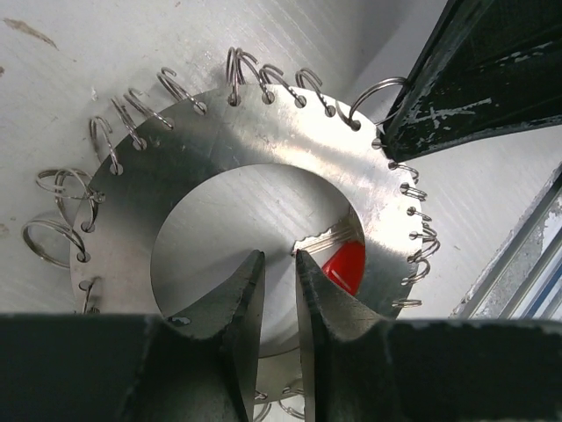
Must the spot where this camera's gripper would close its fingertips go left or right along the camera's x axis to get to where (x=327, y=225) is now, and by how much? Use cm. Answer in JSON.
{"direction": "right", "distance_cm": 2.1}

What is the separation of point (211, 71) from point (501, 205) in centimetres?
17.8

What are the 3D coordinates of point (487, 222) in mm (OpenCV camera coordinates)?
(120, 5, 199)

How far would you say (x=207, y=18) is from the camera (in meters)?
0.131

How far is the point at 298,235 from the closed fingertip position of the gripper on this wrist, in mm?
14

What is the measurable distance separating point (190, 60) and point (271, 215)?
0.070 metres

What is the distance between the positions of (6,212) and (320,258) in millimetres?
125

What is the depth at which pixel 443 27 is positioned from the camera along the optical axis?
0.109 meters

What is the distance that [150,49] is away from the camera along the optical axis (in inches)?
4.96

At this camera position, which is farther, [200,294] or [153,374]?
[200,294]

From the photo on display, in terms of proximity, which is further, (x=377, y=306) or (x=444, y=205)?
(x=444, y=205)

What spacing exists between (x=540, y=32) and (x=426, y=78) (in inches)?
1.22

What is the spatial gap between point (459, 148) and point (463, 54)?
89mm

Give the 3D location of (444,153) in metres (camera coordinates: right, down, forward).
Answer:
(0.086, -0.032, 0.180)

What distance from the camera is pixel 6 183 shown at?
11.8 centimetres

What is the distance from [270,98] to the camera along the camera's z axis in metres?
0.127

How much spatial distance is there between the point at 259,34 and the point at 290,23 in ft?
0.048

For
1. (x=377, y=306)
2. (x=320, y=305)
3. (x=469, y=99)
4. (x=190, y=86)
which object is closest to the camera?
(x=320, y=305)

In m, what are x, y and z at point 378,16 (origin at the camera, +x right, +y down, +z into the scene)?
(0.044, -0.090, 0.154)

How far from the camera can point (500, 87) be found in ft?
0.354

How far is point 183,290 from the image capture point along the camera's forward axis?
0.473 ft

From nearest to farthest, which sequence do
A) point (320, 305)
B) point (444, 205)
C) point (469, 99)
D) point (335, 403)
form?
point (335, 403)
point (320, 305)
point (469, 99)
point (444, 205)

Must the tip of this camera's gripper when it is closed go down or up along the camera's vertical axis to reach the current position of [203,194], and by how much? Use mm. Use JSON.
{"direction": "up", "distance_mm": 26}

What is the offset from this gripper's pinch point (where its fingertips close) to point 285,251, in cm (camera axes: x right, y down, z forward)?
(0.2, -0.1, 0.8)

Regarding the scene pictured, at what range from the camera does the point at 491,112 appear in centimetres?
11.3

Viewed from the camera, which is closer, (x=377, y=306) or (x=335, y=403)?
(x=335, y=403)

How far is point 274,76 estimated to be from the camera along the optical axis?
5.61 inches
